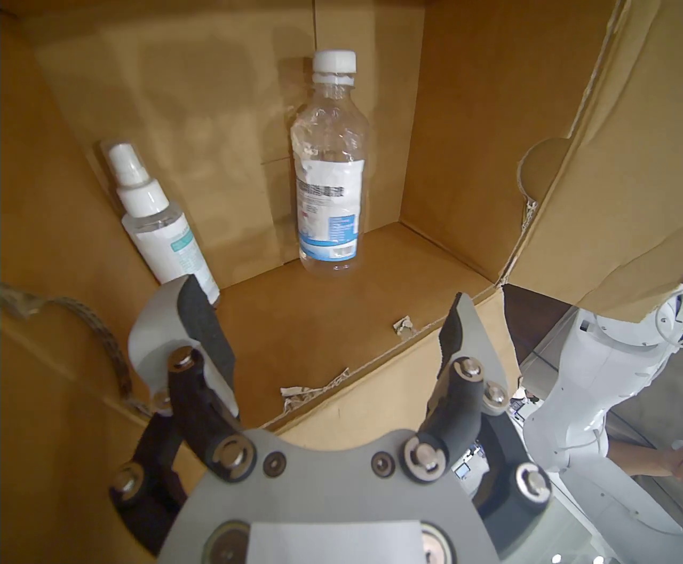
How far is the spot at pixel <439, 200> from where the picture was taken?

around 282 millimetres

When you look at this picture and think about how far things are from the camera, which would you say is nearer, the spot at pixel <482, 314> or the spot at pixel <271, 449>?

the spot at pixel <271, 449>

Report the depth value at the spot at pixel <132, 128>.

around 160 millimetres

What distance separates the spot at pixel <409, 224> from the camera?

around 336 millimetres

Is the spot at pixel <216, 59> or is the spot at pixel <542, 326> the farther one from the camera?

the spot at pixel <542, 326>

So how far is the spot at pixel <482, 314> from the spot at pixel <439, 200>?

around 131 millimetres

